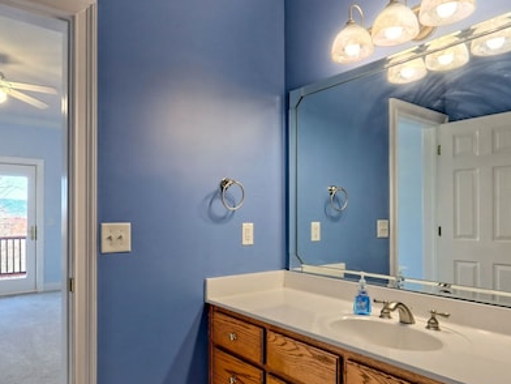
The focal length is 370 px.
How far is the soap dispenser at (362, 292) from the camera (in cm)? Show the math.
Opposite edges: (363, 274), (361, 316)
Physical size ≈ 18.0 cm
Apparent size = √((363 − 361)² + (316 − 274)²) = 42 px
Distance = focal length × physical size / apparent size = 370 × 18.0 / 42 = 158.6 cm
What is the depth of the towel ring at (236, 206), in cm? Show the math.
Opposite edges: (232, 178), (232, 212)
Physical size ≈ 17.9 cm
Apparent size = 212 − 178 = 34 px
Distance = focal length × physical size / apparent size = 370 × 17.9 / 34 = 194.8 cm
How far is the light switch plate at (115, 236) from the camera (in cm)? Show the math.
Opposite edges: (115, 222), (115, 253)
Physical size ≈ 13.6 cm
Apparent size = 253 − 222 = 31 px
Distance = focal length × physical size / apparent size = 370 × 13.6 / 31 = 162.3 cm
